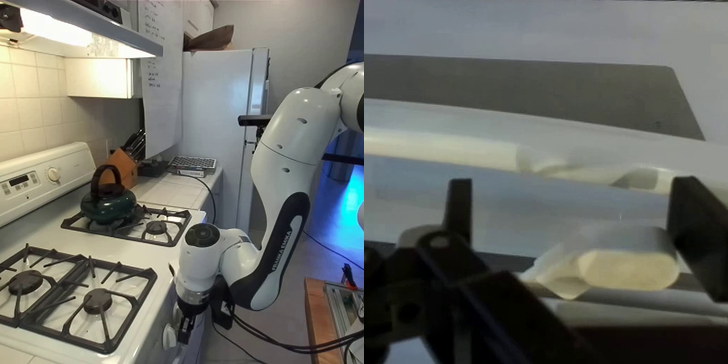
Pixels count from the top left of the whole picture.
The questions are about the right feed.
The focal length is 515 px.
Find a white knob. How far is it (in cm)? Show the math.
Position in the image: (629, 271)
Edge pixels: (530, 268), (675, 253)
Size in pixels = sqrt((675 - 530)^2 + (268 - 253)^2) = 146 px
True size: about 4.8 cm
Distance = focal length * true size / size in pixels = 515 * 4.8 / 146 = 16.9 cm
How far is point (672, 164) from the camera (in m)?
0.196
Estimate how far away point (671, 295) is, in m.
0.188
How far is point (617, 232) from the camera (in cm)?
16.7
